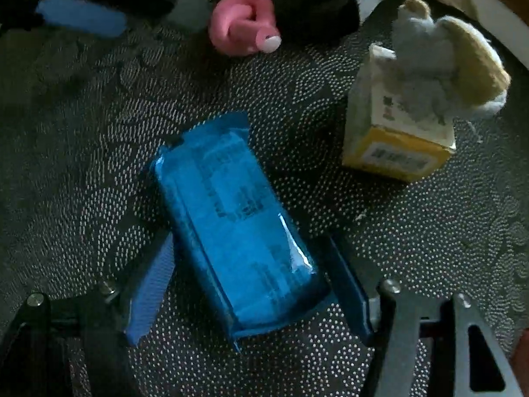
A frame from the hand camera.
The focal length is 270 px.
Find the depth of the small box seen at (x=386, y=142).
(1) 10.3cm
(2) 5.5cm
1
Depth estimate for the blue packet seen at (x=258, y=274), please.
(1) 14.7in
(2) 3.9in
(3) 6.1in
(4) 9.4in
2
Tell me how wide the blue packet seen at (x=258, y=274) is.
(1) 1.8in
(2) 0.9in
1
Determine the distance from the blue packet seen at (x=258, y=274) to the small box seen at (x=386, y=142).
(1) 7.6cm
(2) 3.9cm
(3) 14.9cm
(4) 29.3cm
1
